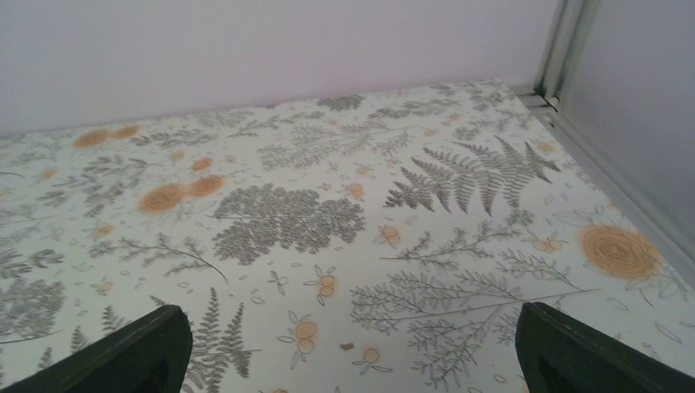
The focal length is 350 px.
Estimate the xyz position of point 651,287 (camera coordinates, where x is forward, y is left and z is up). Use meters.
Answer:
(0.215, -0.187, -0.054)

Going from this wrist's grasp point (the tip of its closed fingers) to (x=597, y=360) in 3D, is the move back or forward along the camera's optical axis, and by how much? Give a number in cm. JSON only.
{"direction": "back", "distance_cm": 2.9}

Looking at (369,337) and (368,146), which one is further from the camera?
(368,146)

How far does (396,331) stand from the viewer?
0.21 m

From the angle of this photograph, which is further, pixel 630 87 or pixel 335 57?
pixel 335 57

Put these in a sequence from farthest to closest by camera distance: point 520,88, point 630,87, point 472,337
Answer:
point 520,88 → point 630,87 → point 472,337

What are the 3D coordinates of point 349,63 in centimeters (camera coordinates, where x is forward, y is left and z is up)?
(41.6, -0.1, 16.1)

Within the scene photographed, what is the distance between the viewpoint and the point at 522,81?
0.45m

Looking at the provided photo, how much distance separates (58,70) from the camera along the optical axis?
0.39 m

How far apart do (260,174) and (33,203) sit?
0.719 ft

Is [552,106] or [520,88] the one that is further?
[520,88]

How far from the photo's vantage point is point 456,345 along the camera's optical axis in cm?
20.0

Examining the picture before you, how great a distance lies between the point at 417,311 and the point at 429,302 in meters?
0.01

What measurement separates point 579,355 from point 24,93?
565 mm

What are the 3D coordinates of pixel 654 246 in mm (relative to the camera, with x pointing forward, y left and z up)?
(236, -207, -31)

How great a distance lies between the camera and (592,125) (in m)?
0.38

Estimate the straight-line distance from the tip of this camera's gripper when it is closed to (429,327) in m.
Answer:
0.13

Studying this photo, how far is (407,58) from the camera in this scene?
41.8cm

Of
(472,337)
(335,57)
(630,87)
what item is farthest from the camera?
(335,57)

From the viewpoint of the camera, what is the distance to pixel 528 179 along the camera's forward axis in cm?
29.5

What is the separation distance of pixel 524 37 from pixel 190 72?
1.296 ft

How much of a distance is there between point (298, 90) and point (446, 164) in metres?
0.21

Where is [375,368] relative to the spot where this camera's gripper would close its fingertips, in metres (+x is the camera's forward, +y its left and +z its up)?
(0.099, -0.013, -0.060)

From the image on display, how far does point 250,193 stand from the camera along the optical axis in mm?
315

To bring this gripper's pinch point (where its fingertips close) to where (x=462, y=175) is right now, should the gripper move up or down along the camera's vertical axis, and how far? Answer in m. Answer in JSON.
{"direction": "up", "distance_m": 0.055}

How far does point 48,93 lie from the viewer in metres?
0.41

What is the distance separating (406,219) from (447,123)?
0.15 metres
